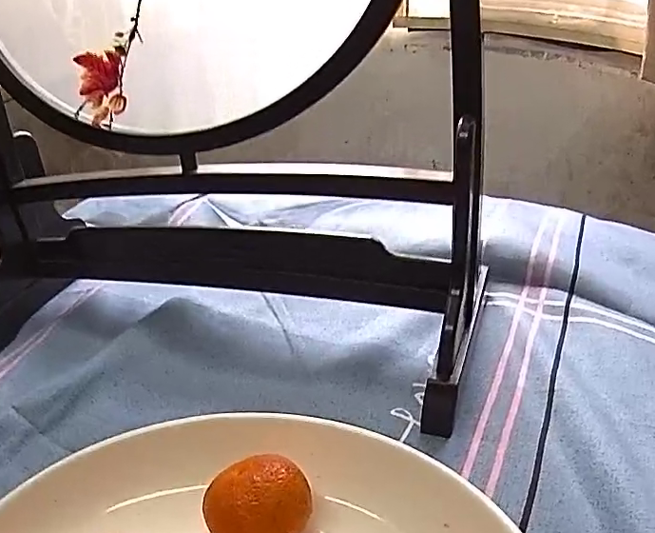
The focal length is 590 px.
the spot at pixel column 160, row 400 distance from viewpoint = 0.326 m.
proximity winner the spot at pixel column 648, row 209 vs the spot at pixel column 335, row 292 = The spot at pixel column 335, row 292.
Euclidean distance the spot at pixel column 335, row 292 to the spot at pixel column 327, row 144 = 0.775 m.
